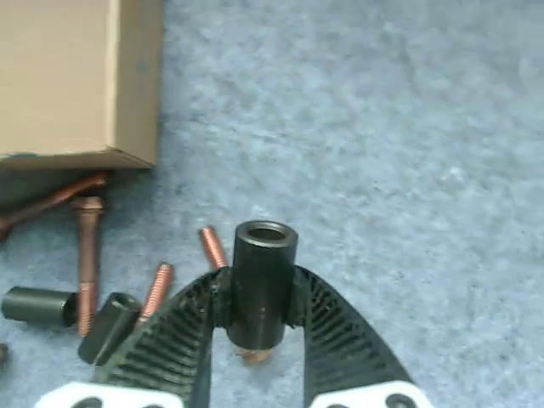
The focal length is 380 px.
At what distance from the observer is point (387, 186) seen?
0.206m

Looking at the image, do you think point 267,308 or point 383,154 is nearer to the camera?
point 267,308

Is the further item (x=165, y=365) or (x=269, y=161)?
(x=269, y=161)

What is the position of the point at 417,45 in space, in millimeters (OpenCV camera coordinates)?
(74, -87, 210)

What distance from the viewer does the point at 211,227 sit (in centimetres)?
20.7

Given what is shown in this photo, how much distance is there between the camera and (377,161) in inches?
8.16

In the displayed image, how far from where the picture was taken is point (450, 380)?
0.199 m

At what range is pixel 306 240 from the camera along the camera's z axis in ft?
0.678

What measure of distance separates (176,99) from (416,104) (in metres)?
0.133

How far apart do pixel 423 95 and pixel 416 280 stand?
3.92 inches

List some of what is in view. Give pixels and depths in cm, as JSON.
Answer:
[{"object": "black sleeve", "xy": [263, 263], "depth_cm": 10.6}]

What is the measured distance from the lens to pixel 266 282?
0.109 metres

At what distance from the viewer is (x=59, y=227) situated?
0.709ft

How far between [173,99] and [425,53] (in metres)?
0.141

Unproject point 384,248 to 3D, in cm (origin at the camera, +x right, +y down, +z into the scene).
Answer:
(5.4, 2.4, 20.4)

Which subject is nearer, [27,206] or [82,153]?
[82,153]

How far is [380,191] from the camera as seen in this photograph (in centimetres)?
20.6

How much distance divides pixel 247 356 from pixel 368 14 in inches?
7.77
